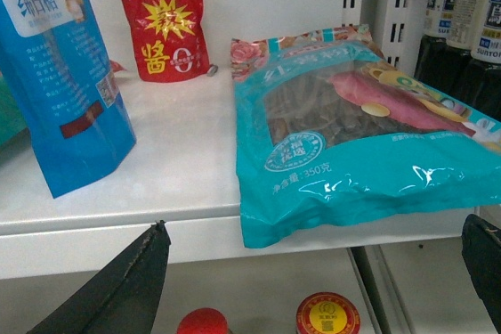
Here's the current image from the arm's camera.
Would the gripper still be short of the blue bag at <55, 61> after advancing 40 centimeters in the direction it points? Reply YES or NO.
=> NO
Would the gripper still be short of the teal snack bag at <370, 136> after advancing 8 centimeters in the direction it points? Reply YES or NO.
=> YES
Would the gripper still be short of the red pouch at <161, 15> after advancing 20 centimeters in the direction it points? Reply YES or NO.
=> YES
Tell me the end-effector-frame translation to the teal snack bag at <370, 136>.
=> 51 millimeters to the right / 37 millimeters down / 134 millimeters forward
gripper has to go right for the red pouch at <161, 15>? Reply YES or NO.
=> NO
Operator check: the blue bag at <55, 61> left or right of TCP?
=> Left
